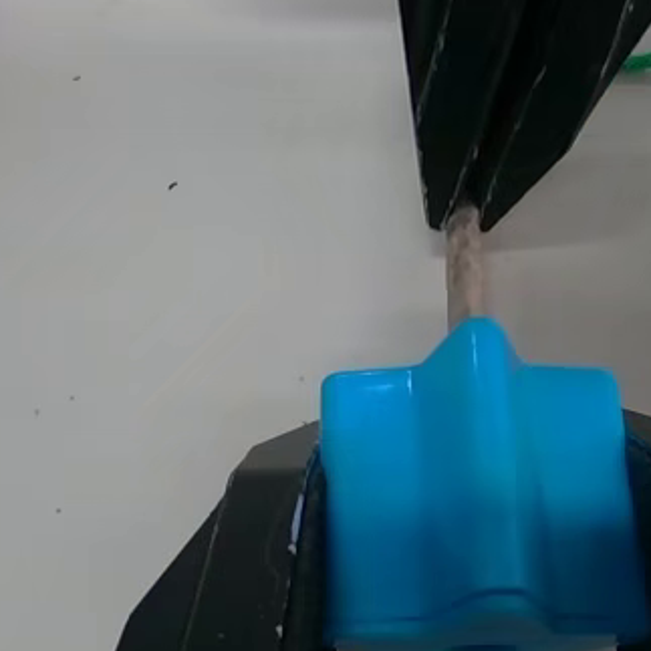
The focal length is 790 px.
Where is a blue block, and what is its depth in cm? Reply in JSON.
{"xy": [478, 516], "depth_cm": 7.1}
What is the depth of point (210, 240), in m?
0.12
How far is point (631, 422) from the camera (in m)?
0.09
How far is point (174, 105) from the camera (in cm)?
12.8
